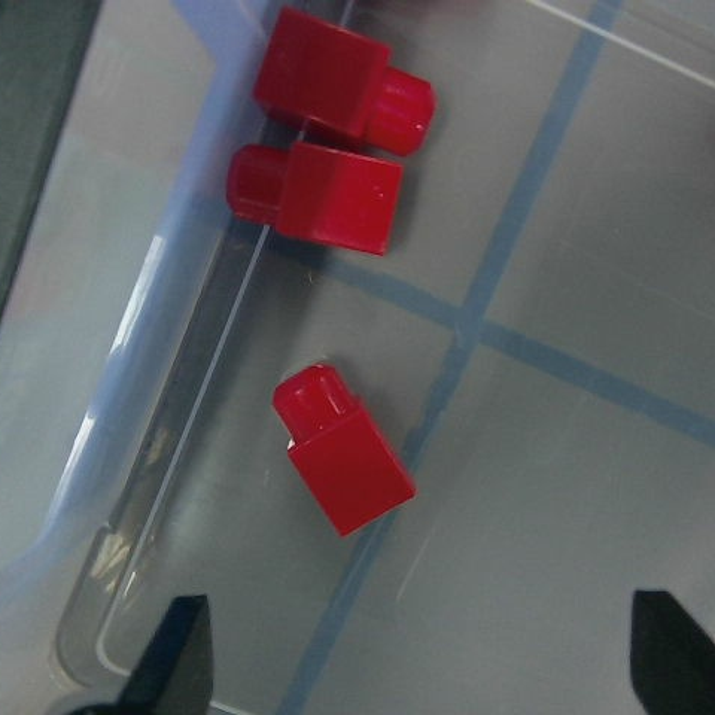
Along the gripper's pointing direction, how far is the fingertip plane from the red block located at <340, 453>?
3.2 in
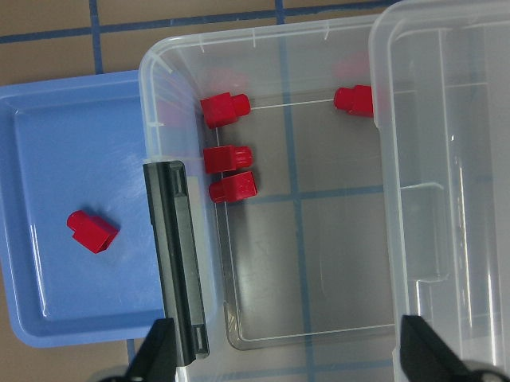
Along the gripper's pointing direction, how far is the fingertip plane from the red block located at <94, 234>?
11.7 in
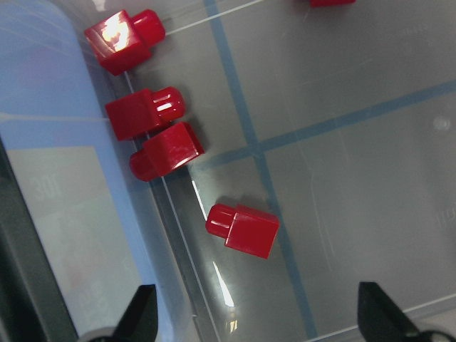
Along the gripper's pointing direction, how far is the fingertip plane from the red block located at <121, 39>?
4.4 in
